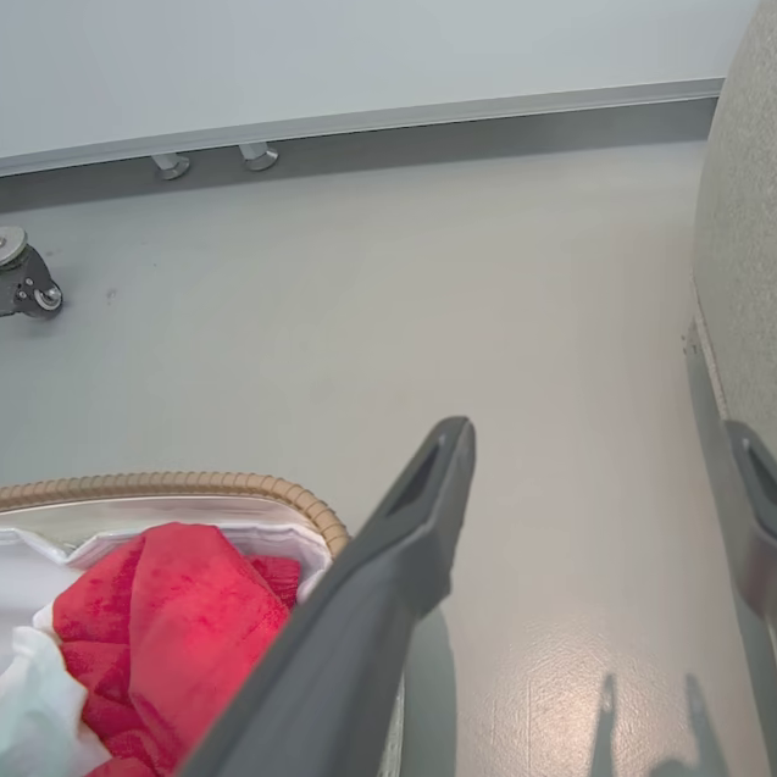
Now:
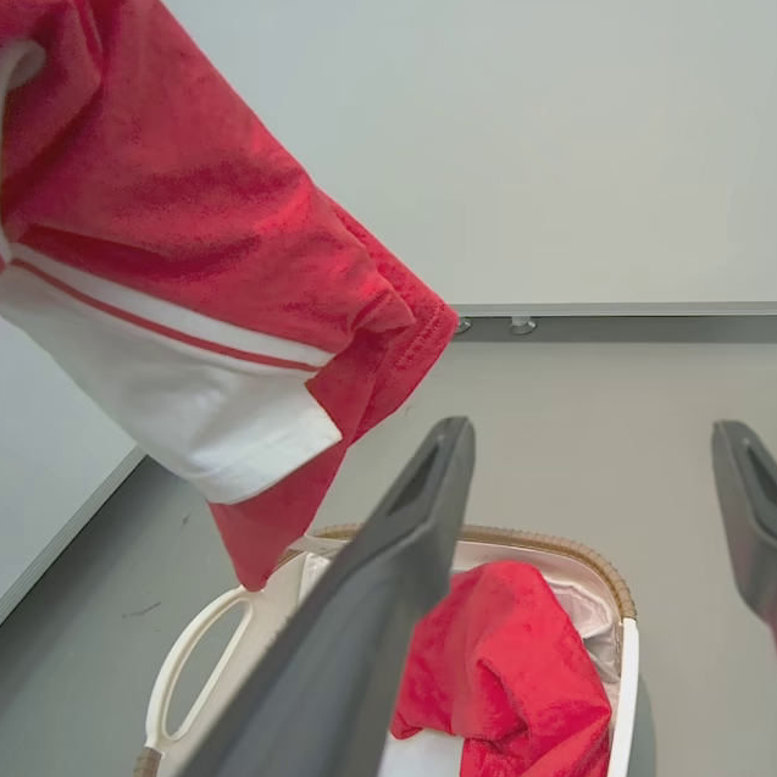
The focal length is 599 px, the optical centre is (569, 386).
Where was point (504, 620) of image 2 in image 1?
[172, 615]
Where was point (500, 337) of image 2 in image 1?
[230, 177]
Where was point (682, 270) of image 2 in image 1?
[442, 57]
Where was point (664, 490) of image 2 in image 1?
[451, 358]
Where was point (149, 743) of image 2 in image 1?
out of view
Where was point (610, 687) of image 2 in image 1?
hidden
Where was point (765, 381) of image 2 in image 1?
[570, 200]
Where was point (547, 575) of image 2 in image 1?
[248, 525]
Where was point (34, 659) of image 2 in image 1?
out of view
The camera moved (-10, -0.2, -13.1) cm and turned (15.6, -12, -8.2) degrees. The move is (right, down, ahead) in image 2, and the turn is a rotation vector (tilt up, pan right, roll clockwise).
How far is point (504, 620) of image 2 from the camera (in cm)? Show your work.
Same point in image 1: (172, 615)
Lens distortion: small
With the camera's turn undone = (172, 615) rotated by (-15.6, 12, 8.2) degrees = (255, 730)
Disparity in x = 255 - 504 = -249 px
Pixels from centre = 255 - 569 = -314 px
Depth = (focal length * move right - pixels from centre * move ahead) / disparity = (599 * (-10) - (-314) * (-13.1)) / (-249) = (-5990 - 4113.4) / (-249) = -10103.4 / (-249) = 40.6 cm
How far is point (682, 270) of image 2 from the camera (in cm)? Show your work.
Same point in image 1: (442, 57)
Lens distortion: small
With the camera's turn undone = (442, 57) rotated by (-15.6, 12, 8.2) degrees = (607, 244)
Disparity in x = 607 - 682 = -75 px
Pixels from centre = 607 - 569 = 38 px
Depth = (focal length * move right - pixels from centre * move ahead) / disparity = (599 * (-10) - 38 * (-13.1)) / (-75) = (-5990 - (-497.8)) / (-75) = -5492.2 / (-75) = 73.2 cm
